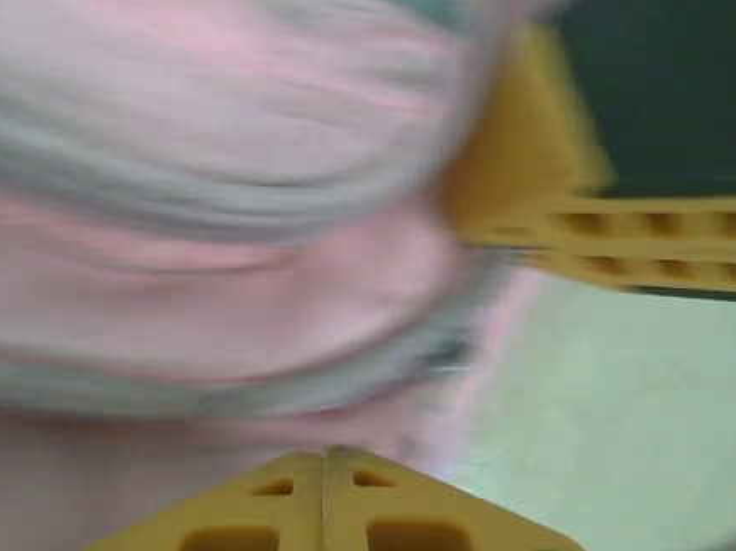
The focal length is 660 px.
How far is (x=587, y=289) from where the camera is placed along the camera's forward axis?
0.24 m

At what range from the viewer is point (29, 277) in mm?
107

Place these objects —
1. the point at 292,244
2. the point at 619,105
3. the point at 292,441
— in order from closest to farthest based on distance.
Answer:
1. the point at 619,105
2. the point at 292,244
3. the point at 292,441

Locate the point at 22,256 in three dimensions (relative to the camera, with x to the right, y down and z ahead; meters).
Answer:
(-0.058, -0.003, 0.106)

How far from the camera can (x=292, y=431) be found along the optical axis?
0.16 m

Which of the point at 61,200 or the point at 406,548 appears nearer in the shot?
the point at 406,548

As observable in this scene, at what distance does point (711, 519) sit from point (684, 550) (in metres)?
0.02

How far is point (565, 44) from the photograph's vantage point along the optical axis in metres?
0.11

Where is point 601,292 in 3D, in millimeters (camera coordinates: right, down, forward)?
(83, 6, 245)

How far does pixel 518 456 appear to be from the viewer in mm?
208

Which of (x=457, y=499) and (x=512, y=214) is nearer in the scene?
(x=457, y=499)

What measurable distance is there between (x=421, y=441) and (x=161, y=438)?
0.242ft

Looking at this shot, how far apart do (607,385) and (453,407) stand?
0.222 ft

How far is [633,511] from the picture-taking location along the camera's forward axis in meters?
0.23

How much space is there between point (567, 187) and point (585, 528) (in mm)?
147

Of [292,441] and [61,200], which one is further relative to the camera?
[292,441]

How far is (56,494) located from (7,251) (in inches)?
2.33

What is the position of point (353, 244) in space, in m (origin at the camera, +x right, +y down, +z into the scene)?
(-0.003, -0.006, 0.133)

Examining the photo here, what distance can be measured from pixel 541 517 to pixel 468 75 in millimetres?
138

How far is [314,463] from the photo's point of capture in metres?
0.09

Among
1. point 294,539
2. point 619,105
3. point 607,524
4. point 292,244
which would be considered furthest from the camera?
point 607,524

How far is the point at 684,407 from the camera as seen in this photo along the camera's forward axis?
252 mm

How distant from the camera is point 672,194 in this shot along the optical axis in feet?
0.32
